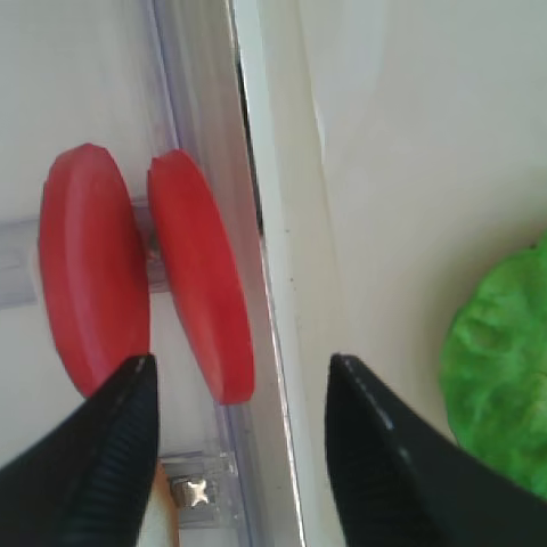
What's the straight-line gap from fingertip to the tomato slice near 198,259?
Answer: approx. 0.032 m
